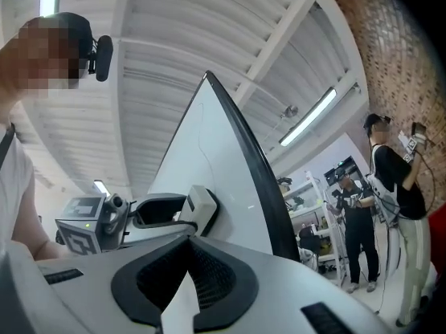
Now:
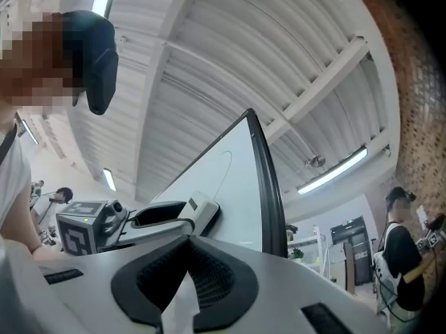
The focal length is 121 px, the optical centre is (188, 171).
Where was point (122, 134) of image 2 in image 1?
[101, 141]
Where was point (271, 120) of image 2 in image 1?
[237, 85]
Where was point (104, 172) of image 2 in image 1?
[96, 183]
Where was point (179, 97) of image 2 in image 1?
[145, 87]
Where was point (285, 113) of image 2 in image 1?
[249, 75]
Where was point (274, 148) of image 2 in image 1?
[247, 110]
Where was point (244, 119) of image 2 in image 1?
[205, 83]
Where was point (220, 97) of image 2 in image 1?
[184, 76]
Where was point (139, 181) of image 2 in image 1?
[131, 181]
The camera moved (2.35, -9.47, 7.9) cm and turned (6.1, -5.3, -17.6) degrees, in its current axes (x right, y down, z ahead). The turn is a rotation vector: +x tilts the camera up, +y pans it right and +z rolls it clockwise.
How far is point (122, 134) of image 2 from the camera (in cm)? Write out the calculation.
In image 1: (101, 141)
Lens distortion: too large to triangulate
Estimated depth ≈ 227.5 cm
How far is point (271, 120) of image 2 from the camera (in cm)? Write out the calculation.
In image 1: (237, 85)
Lens distortion: too large to triangulate
Estimated depth ≈ 144.9 cm
